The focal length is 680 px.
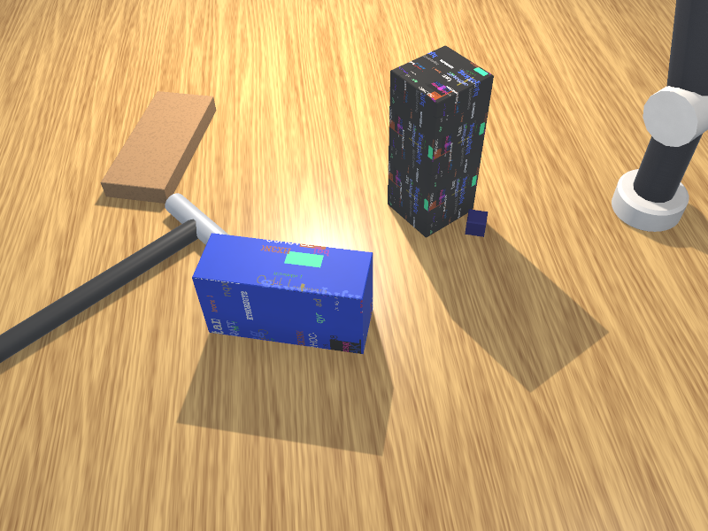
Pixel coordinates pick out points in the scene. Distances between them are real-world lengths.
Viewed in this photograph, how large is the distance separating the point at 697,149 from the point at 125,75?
2.749ft

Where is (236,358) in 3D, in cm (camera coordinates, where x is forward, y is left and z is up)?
(70.7, 12.2, -9.7)

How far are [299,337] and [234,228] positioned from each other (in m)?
0.196

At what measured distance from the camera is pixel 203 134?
0.947 m

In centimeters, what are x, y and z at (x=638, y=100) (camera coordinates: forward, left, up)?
(98.2, -41.1, 23.9)

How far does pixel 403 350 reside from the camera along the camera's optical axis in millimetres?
709

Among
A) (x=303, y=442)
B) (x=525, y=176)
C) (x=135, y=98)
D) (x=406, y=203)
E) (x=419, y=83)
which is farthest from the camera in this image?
(x=135, y=98)

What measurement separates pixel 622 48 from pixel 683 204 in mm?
392

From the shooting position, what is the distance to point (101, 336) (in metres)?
0.729

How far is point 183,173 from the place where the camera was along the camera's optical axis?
0.896m

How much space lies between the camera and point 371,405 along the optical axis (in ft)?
2.190

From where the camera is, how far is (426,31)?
1117 millimetres

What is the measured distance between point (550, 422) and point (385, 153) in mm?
428

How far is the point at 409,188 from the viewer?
2.590 ft

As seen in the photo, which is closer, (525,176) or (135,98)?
(525,176)

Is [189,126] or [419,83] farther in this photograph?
[189,126]

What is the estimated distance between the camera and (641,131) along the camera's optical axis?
3.071ft
